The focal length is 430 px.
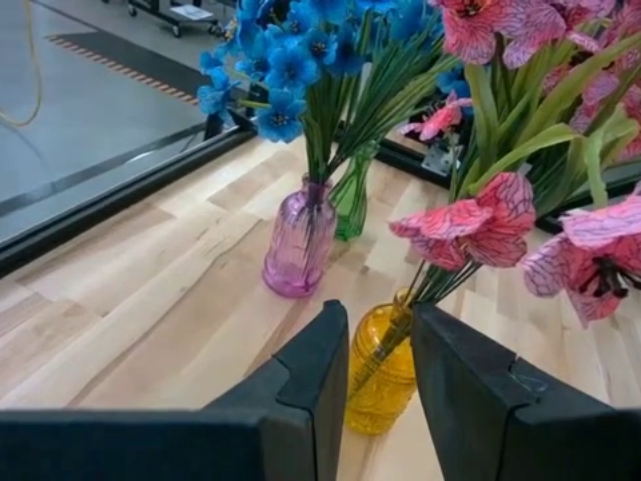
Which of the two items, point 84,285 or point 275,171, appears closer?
point 84,285

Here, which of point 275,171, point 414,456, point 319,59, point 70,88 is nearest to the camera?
point 319,59

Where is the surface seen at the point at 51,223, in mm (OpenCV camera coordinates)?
(-265, -16, 438)

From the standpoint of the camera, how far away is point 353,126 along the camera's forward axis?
0.339 meters

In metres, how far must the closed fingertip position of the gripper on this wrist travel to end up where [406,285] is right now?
0.426

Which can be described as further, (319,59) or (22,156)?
(22,156)

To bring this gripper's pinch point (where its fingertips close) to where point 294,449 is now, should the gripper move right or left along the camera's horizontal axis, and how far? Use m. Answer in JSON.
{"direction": "left", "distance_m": 0.019}

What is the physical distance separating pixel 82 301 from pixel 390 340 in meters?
0.277

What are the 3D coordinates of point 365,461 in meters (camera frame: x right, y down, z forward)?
(0.036, 0.175, 0.338)

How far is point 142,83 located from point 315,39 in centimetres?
298.4

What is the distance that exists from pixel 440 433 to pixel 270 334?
342 mm

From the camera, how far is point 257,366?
385mm

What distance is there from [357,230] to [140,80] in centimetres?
282.0

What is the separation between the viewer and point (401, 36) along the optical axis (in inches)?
11.22

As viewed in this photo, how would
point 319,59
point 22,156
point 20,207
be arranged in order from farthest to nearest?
1. point 22,156
2. point 20,207
3. point 319,59

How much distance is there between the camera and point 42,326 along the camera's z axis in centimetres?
36.6

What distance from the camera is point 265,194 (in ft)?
1.995

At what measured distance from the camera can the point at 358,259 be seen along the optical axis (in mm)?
544

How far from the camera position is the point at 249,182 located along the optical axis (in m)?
0.624

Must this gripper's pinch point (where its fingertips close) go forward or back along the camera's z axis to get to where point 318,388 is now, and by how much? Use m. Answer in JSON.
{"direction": "back", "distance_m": 0.045}

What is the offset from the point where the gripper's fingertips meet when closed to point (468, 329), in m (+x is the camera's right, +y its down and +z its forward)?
(0.014, -0.002, -0.022)

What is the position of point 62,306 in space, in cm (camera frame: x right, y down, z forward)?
(-22.5, 5.8, 38.6)

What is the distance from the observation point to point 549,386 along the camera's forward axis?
2.44 inches

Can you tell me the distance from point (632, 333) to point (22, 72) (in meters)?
3.120

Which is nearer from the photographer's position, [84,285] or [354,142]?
[354,142]

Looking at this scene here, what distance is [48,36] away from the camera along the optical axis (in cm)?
307.0

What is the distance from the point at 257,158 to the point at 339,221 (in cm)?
19.6
